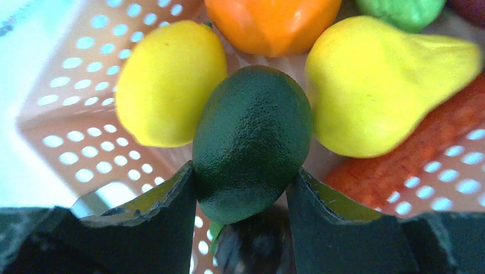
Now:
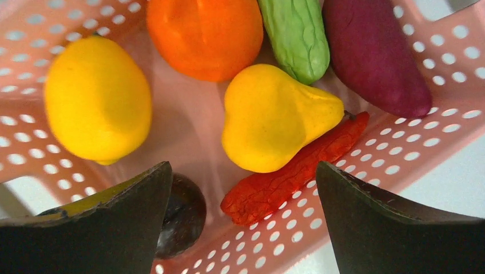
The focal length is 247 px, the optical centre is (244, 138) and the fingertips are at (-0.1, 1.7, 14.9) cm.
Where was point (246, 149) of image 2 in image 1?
[346, 129]
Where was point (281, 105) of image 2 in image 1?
[389, 63]
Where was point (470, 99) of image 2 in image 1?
out of view
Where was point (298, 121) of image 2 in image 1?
[415, 82]
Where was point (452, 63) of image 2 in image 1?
out of view
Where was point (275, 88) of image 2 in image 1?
[378, 42]
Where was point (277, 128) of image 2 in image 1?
[389, 95]
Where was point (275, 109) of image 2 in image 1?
[382, 70]
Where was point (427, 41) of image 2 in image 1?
out of view
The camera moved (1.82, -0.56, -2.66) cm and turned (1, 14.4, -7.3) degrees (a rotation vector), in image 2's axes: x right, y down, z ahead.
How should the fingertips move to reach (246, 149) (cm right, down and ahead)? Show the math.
In image 1: (346, 129)
Lens distortion: small
Corrected for the turn = (346, 129) rotated by (-1, -14.4, 7.3) degrees = (279, 142)
Shift in x = 279 − 246 = 33 px
Pixels from centre = 279 − 244 = 35 px
Depth = (focal length × move right − pixels from centre × move ahead) ÷ shift = (247 × 1.82 − 35 × (-2.66)) ÷ 33 = (449.54 − (-93.1)) ÷ 33 = 542.64 ÷ 33 = 16.4 cm
Right of the camera = (x − centre x) × depth ÷ focal length = (246 − 244) × 16.4 ÷ 247 = 0.1 cm
Down from the camera = (y − centre y) × depth ÷ focal length = (149 − 138) × 16.4 ÷ 247 = 0.7 cm
Offset = (right, down, depth) − fingertips = (0.1, 0.7, 16.4) − (-0.1, 1.7, 14.9) = (0.2, -1.0, 1.5) cm
Between the fingers? no
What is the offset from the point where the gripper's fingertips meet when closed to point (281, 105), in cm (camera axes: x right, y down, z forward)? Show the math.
In image 1: (389, 63)
Lens distortion: small
Corrected for the turn = (389, 63) rotated by (-1, -14.4, 7.3) degrees = (321, 89)
Shift in x = 321 − 281 = 40 px
Pixels from centre = 321 − 244 = 77 px
Depth = (focal length × move right − pixels from centre × move ahead) ÷ shift = (247 × 1.82 − 77 × (-2.66)) ÷ 40 = (449.54 − (-204.82)) ÷ 40 = 654.36 ÷ 40 = 16.4 cm
Right of the camera = (x − centre x) × depth ÷ focal length = (281 − 244) × 16.4 ÷ 247 = 2.5 cm
Down from the camera = (y − centre y) × depth ÷ focal length = (105 − 138) × 16.4 ÷ 247 = -2.2 cm
Offset = (right, down, depth) − fingertips = (2.5, -2.2, 16.4) − (-0.1, 1.7, 14.9) = (2.6, -3.9, 1.5) cm
Between the fingers? no
